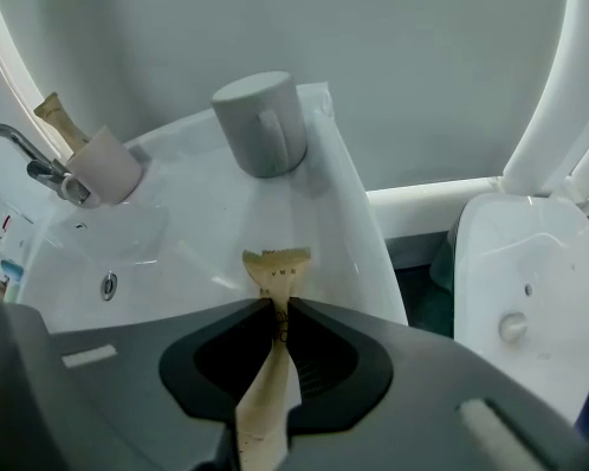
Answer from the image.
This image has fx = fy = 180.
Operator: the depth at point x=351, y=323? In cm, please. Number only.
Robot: 8
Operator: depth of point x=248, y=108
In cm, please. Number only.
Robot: 12
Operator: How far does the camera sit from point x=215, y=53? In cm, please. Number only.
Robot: 20
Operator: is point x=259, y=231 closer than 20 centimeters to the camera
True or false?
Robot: True
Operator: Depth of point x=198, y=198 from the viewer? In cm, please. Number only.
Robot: 19
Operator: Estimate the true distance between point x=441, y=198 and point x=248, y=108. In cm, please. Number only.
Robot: 63
